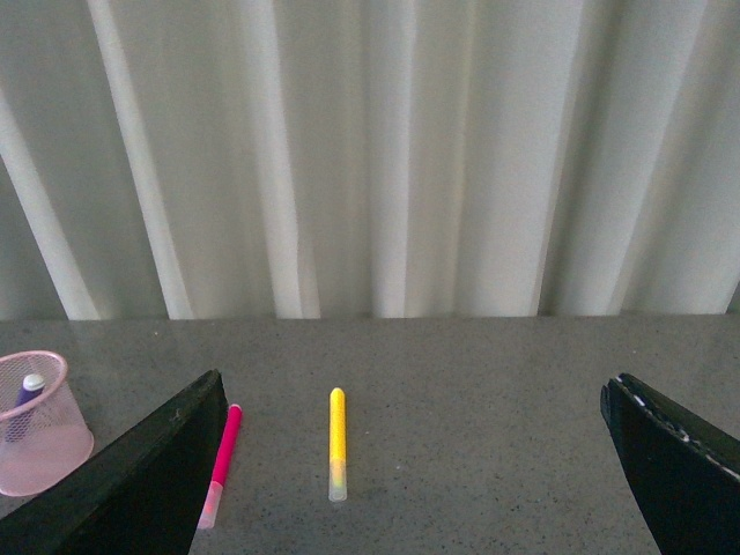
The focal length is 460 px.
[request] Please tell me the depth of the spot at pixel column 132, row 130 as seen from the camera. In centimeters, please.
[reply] 51.0 cm
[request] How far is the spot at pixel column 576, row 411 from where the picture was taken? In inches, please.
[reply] 19.1 in
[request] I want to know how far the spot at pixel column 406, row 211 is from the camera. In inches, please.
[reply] 22.3 in
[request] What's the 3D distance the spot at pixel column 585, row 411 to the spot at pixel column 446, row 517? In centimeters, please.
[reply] 20.3 cm
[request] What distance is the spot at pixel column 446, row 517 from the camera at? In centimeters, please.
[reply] 38.1 cm
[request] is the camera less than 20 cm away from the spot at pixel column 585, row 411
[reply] nope
